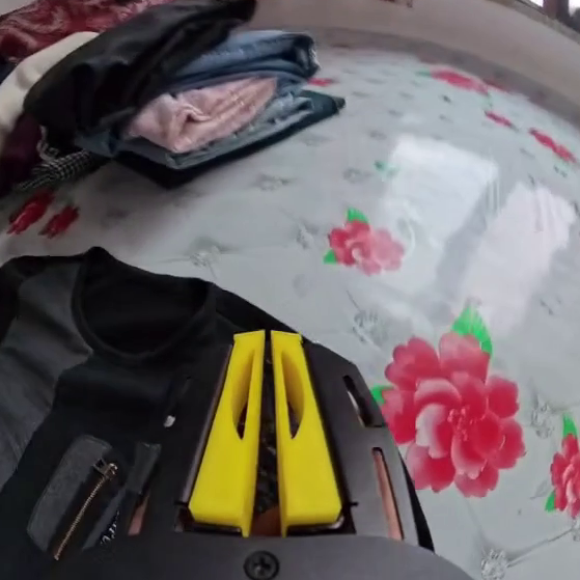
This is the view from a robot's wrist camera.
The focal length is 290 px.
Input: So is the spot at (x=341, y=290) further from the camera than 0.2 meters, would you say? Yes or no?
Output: Yes
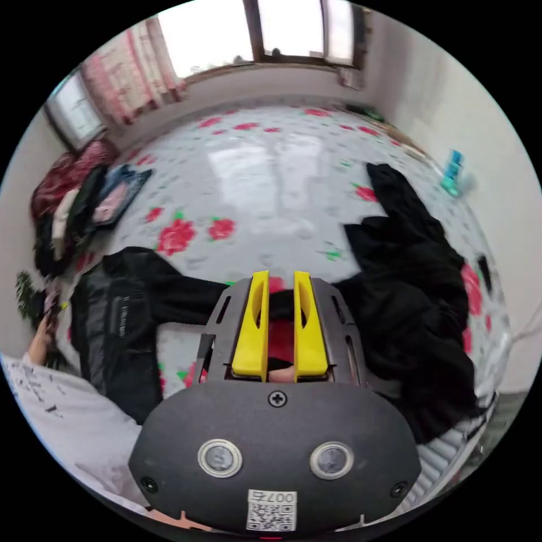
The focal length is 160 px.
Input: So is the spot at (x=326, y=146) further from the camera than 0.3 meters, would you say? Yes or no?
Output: Yes
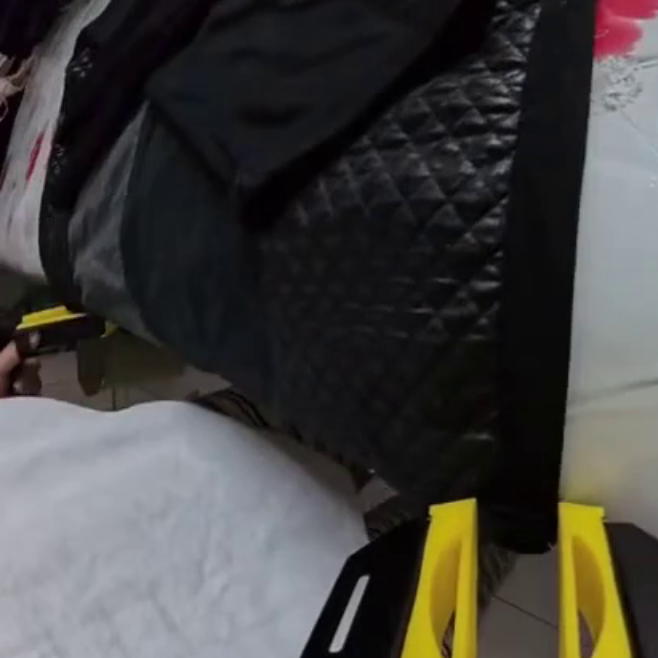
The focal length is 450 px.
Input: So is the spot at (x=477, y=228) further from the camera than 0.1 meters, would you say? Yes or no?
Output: Yes
